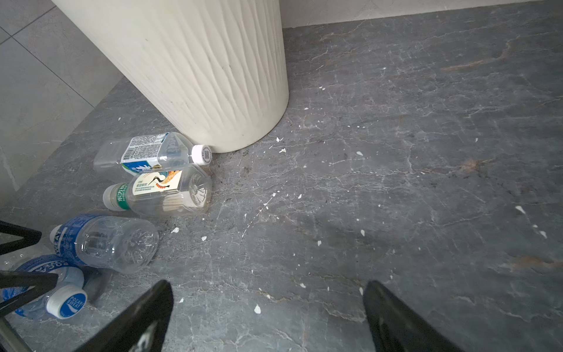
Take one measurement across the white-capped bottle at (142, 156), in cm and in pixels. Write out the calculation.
True size ≈ 19.9 cm
Opposite edges: (93, 163), (210, 148)
Size in pixels = √((210 - 93)² + (163 - 148)²) = 118 px
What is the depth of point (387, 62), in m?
0.35
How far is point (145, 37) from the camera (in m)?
0.18
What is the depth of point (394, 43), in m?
0.37
